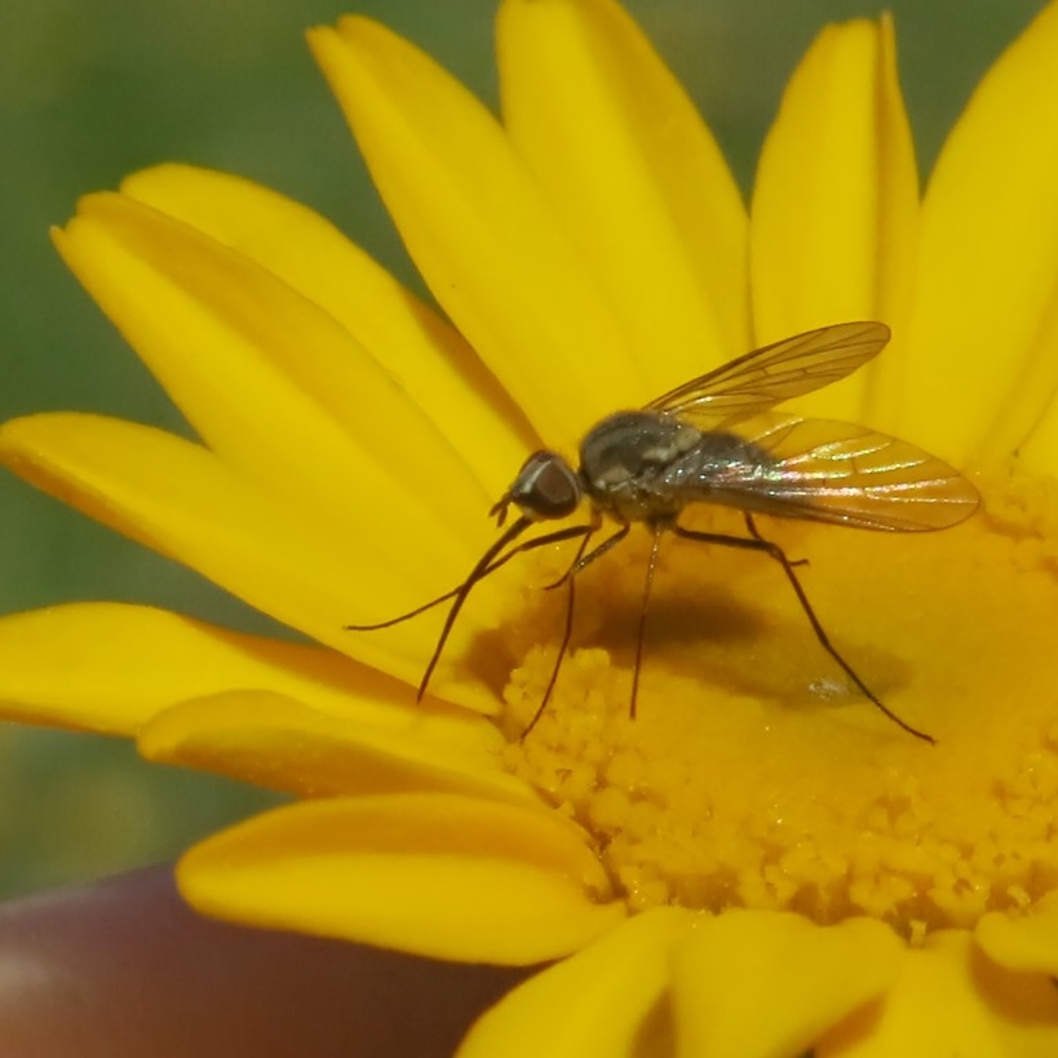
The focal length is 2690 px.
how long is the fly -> about 1.1 centimetres
